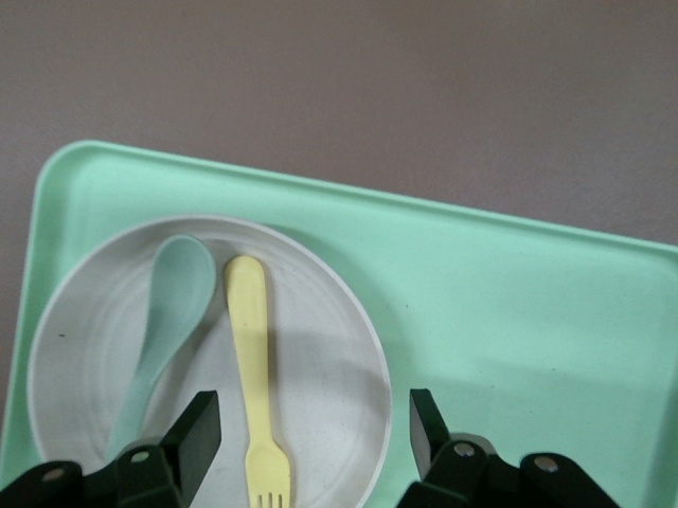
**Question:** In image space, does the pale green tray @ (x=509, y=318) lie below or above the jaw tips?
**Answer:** above

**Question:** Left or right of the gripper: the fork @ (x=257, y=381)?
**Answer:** left

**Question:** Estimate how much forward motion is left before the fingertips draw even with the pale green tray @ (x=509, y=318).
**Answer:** about 6.2 centimetres

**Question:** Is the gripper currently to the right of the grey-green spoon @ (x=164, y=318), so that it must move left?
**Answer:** yep

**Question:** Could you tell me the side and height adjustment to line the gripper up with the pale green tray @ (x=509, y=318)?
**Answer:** 10.3 centimetres to the right; 1.8 centimetres up

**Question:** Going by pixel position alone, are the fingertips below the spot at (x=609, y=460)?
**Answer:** nope

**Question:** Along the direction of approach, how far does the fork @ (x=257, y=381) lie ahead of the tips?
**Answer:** about 6.2 centimetres

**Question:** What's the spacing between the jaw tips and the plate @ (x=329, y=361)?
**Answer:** about 6.9 centimetres

